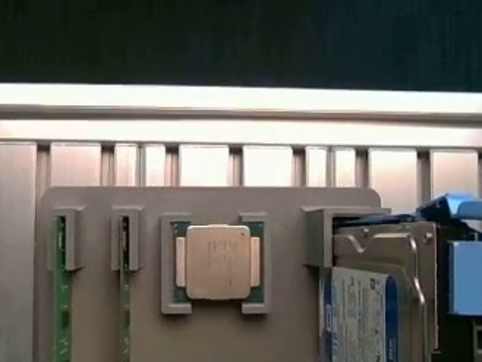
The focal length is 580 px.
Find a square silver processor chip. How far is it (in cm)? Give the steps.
Location: (216, 248)
Edges: (218, 224), (218, 299)
Apparent size = 299 - 224 = 75 px
Real size ≈ 4.3 cm
Depth = focal length · real size / apparent size = 580 · 4.3 / 75 = 33.3 cm
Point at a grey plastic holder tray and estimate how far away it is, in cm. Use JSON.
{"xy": [226, 361], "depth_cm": 34.7}
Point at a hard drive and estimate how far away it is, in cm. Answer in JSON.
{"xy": [413, 287], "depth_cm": 21.7}
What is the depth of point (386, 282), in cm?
24.4
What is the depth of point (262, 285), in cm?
33.9
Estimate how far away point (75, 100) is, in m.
0.36
